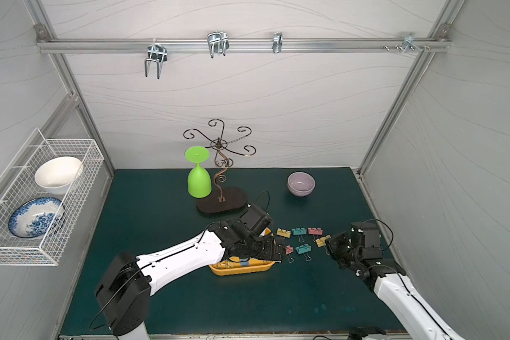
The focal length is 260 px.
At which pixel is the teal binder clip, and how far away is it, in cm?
(300, 232), 99.9 cm
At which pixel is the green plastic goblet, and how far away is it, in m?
(199, 184), 0.885 m
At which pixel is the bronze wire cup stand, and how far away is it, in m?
(222, 199), 1.109 m
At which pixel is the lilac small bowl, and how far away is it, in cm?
(300, 184), 116.6 cm
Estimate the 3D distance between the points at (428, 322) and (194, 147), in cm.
70.4
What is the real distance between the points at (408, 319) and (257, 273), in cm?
48.9
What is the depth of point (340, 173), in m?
1.236
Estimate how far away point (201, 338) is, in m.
0.808
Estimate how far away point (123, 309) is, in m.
0.445
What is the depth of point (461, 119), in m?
0.756
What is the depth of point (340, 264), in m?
0.779
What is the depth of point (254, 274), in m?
0.917
